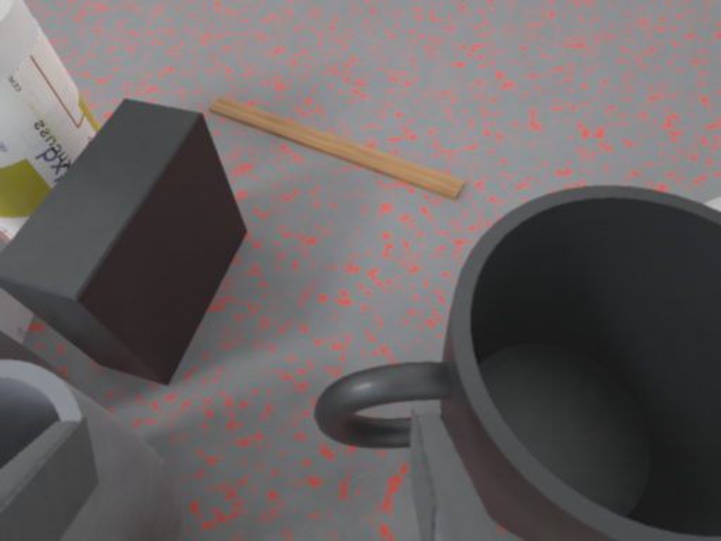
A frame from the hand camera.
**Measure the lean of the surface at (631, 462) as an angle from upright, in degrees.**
90 degrees

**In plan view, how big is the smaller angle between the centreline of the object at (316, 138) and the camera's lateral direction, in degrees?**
28 degrees

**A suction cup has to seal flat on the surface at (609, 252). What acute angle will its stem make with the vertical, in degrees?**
88 degrees

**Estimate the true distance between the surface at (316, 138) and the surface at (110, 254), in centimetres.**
14.7 cm

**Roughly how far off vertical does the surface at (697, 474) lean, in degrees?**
6 degrees

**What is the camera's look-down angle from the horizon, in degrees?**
58 degrees

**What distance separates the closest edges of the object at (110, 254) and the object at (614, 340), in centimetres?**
7.1 cm

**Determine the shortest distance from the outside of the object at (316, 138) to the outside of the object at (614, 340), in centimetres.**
7.4 cm

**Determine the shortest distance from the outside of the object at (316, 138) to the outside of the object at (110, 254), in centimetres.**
6.1 cm

